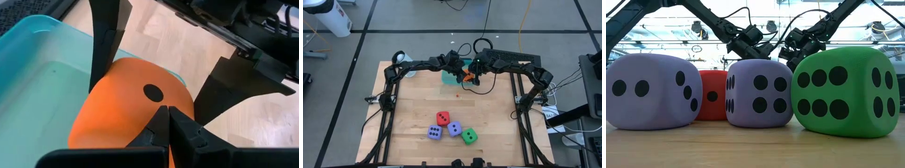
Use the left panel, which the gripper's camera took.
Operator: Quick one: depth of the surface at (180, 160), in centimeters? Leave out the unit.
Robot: 7.8
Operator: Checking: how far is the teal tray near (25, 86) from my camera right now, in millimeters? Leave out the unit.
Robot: 176
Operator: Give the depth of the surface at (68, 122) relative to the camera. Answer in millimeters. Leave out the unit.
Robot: 174
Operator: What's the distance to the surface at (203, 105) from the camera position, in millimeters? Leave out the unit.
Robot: 125
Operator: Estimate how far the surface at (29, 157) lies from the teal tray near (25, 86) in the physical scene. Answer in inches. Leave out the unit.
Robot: 2.8
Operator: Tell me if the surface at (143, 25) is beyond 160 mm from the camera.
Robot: Yes
